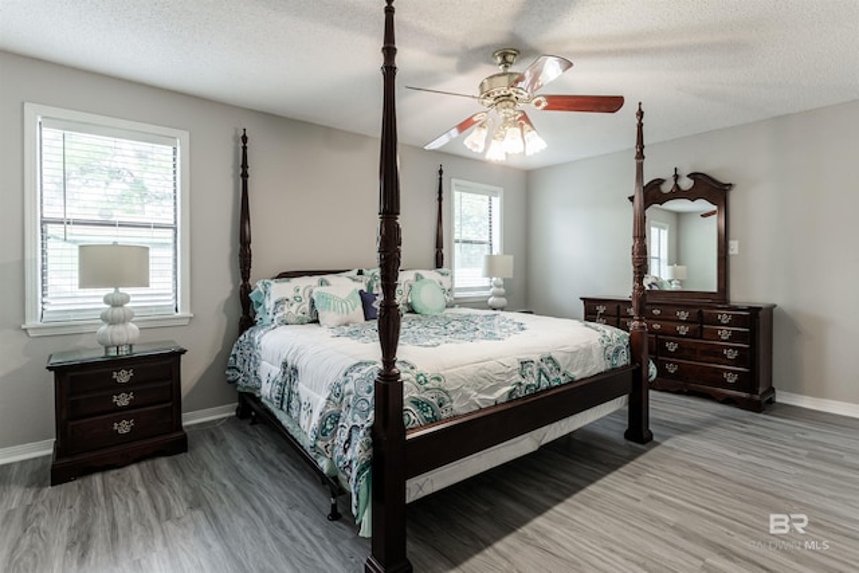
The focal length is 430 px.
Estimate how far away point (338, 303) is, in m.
3.197
